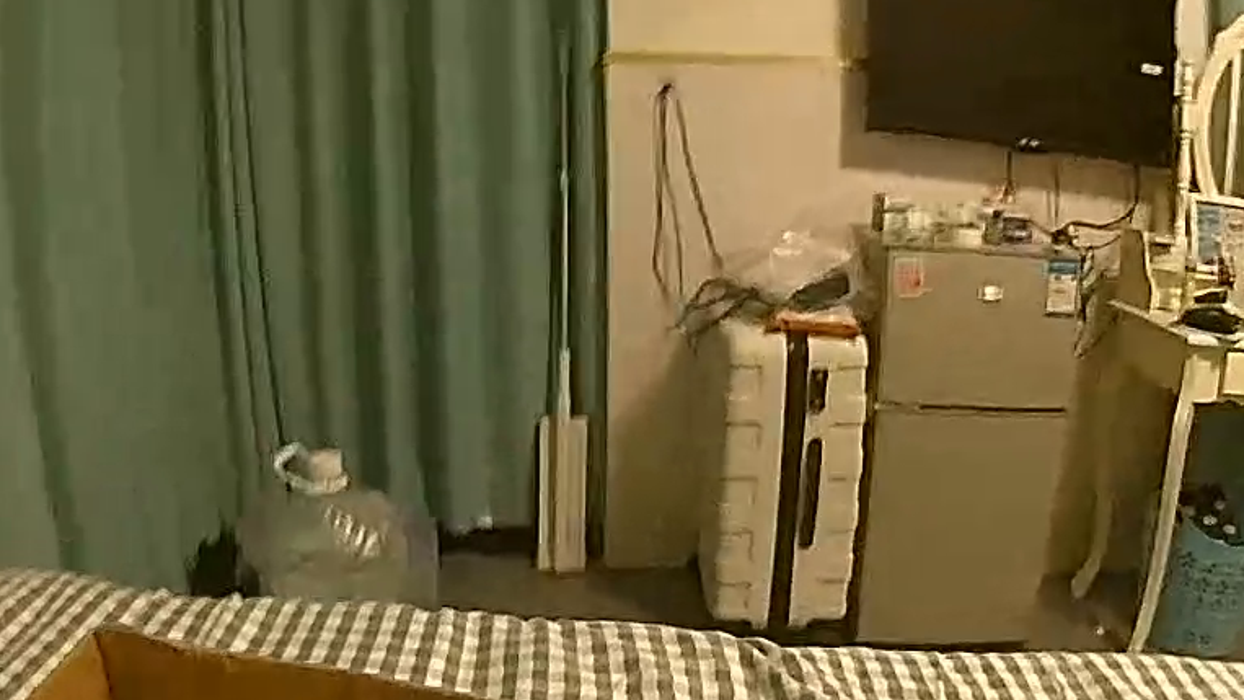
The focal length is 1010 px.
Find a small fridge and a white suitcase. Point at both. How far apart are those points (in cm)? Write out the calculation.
Small fridge: pixel (974, 366), depth ≈ 174.0 cm
White suitcase: pixel (783, 395), depth ≈ 178.3 cm
Difference in the image plane ≈ 37.8 cm
Depth difference = 178.3 - 174.0 = 4.3 cm
Distance = √(difference in the image plane² + depth difference²) = √(37.8² + 4.3²) = 38.0 cm
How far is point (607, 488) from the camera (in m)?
2.379
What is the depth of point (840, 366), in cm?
175.2
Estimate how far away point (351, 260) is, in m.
2.344
